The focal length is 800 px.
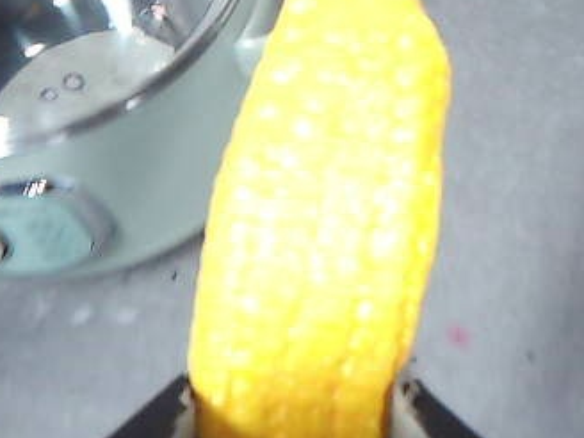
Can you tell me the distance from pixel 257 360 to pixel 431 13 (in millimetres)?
447

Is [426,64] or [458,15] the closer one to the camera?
[426,64]

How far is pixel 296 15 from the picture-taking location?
124 millimetres

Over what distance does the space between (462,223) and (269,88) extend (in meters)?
0.341

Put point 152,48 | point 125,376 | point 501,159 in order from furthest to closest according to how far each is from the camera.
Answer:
point 152,48, point 501,159, point 125,376

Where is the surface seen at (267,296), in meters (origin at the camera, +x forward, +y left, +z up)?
(0.114, 0.003, -0.011)

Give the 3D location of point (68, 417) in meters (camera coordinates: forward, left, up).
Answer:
(0.412, 0.115, -0.102)

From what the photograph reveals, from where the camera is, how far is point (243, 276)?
115 millimetres

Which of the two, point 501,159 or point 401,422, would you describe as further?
point 501,159

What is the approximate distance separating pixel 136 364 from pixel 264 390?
1.056 feet

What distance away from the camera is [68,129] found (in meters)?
0.337

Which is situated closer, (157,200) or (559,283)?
(157,200)

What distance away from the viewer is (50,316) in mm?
442

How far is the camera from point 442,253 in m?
0.439

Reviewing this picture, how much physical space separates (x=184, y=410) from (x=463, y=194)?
1.192ft

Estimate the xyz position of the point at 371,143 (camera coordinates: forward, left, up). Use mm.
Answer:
(117, -12, 11)

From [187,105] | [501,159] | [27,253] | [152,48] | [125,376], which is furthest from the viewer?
[152,48]

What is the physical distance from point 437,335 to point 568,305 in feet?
0.232

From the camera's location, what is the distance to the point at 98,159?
0.352 metres

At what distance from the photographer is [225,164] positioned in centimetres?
12.1

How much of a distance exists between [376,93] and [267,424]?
51 mm

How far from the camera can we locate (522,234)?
1.443 feet

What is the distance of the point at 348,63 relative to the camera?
0.119 metres
